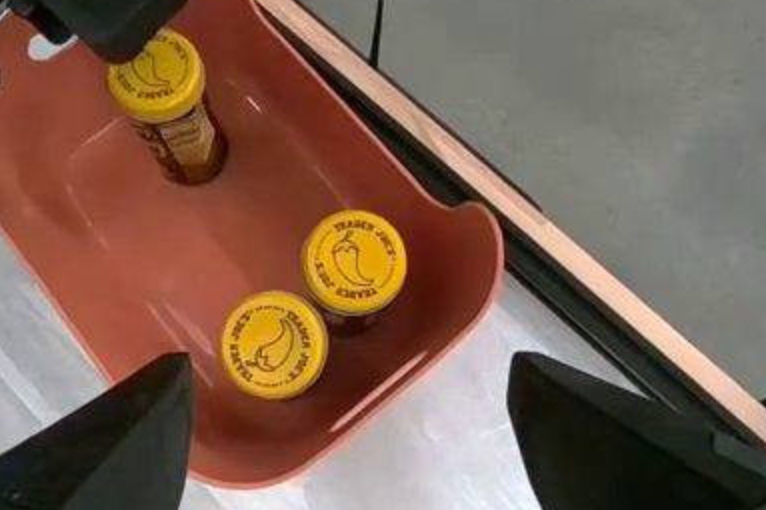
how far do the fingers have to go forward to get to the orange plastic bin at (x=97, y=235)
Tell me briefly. 316 mm along the approach axis.
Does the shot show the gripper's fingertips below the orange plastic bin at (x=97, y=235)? Yes.
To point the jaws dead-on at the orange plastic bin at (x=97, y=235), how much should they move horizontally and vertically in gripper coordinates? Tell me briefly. It's 143 mm left and 75 mm down.
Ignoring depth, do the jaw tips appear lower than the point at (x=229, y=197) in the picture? Yes.
